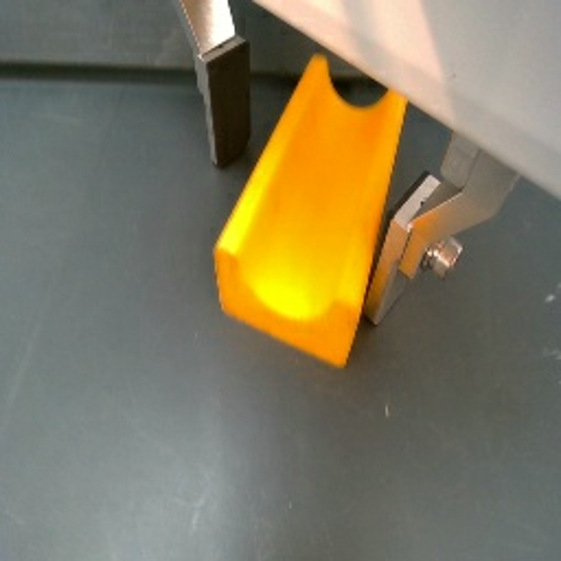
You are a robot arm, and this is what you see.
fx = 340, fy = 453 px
Please determine how far apart the spot at pixel 84,516 and the spot at pixel 42,388 are. Report lengths in millimeters. Roughly is fine. Digits only.
38
What distance is the spot at pixel 535,281 from the camera at in millimeters? Roughly is fine. Digits only.
140
Say the depth of the spot at pixel 79,231. Report lengths in millimeters. Roughly is fine. Digits only.
148
Guess how far the spot at pixel 42,388 is from the lens. Report lengths in millimeters. Roughly is fine. Digits only.
116
How far does the spot at pixel 84,516 lie from the point of view of this shot in millimeters? Roughly is fine. Digits only.
98
